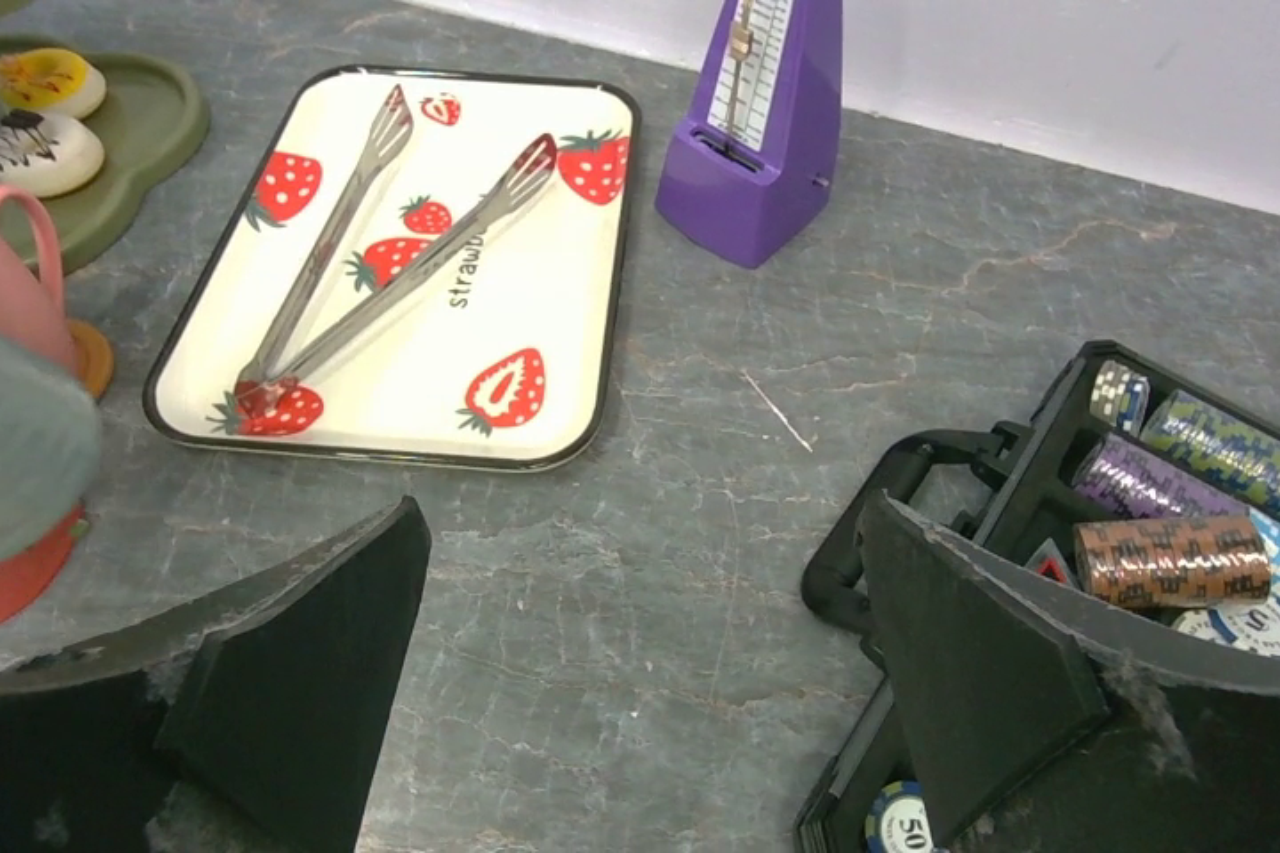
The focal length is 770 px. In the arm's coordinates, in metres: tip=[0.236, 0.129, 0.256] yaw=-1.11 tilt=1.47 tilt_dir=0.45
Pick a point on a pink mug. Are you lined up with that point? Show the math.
Pink mug: pixel (13, 297)
Going straight down, the gripper lands at: (630, 757)
Error right in the image ≈ -0.317 m
Error up in the image ≈ 0.201 m
Image right, in the arm's axes = (cos(yaw), sin(yaw)) = (cos(-1.11), sin(-1.11)) = (0.445, -0.896)
Image up, in the arm's axes = (-sin(yaw), cos(yaw)) = (0.896, 0.445)
Move = error right × image right + error up × image up = -0.317 × (0.445, -0.896) + 0.201 × (0.896, 0.445) = (0.039, 0.373) m
New position = tip + move = (0.236, 0.129) + (0.039, 0.373) = (0.275, 0.502) m
Distance to move = √(0.039² + 0.373²) = 0.375 m
Lined up (within 0.02 m)? 0.375 ≥ 0.02, so no
